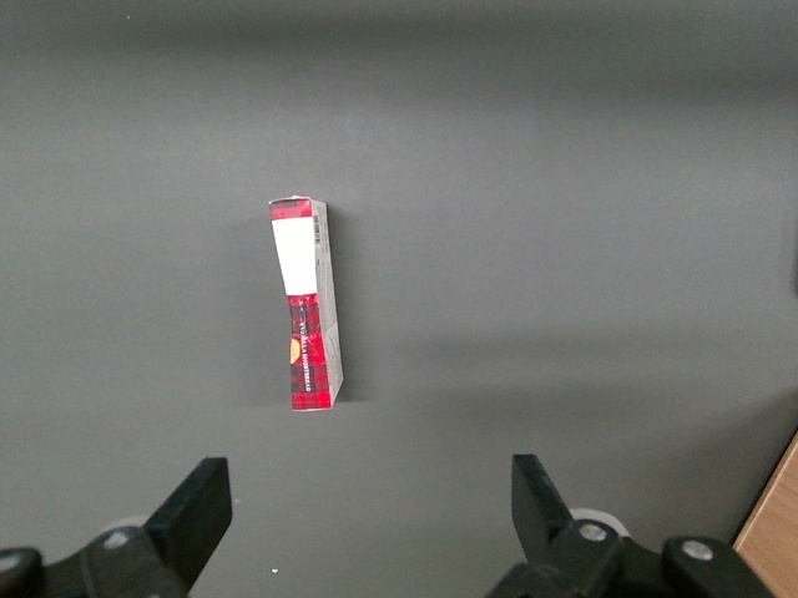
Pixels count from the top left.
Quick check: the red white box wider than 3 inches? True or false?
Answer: False
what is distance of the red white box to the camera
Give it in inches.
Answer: 17.2
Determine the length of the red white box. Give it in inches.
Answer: 8.4
